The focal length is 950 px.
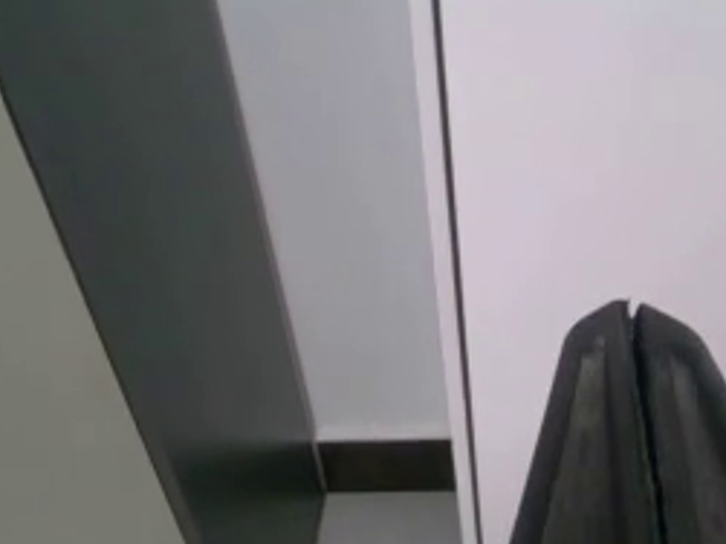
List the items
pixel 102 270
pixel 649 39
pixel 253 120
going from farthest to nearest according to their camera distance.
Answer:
pixel 253 120 → pixel 102 270 → pixel 649 39

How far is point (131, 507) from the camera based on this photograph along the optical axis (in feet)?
2.090

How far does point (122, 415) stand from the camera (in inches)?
23.08

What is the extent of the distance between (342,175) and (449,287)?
31.3 cm

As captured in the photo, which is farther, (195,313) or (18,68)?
(195,313)

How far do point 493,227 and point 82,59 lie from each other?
0.229 meters

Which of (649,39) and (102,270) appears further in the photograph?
(102,270)

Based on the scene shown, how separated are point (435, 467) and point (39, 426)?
46.3 centimetres

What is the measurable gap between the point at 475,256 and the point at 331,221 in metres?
0.343

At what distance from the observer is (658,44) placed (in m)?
0.407

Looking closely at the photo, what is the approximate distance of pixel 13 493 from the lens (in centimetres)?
64.4

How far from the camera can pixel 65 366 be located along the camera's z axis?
0.570 m

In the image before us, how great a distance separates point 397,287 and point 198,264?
0.222m

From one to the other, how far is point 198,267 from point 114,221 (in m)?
0.120

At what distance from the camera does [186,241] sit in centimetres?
66.2

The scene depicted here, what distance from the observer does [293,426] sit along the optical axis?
88.9cm

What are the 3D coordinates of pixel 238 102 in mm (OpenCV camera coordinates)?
(-89, -125, 763)

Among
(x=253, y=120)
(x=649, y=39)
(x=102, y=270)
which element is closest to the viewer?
(x=649, y=39)

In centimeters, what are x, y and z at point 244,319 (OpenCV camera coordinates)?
(-8.8, 3.9, 76.7)

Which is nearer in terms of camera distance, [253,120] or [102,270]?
[102,270]

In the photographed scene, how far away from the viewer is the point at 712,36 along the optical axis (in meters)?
0.400

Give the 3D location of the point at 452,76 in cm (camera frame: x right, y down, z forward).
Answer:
(4.2, -8.6, 43.0)

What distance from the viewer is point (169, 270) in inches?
24.98
